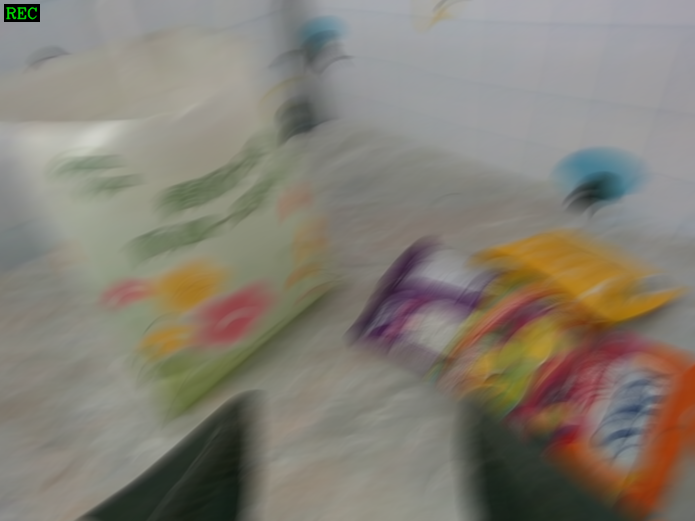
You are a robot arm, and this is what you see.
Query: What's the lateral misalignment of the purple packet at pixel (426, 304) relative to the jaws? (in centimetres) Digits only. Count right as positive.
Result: 6.3
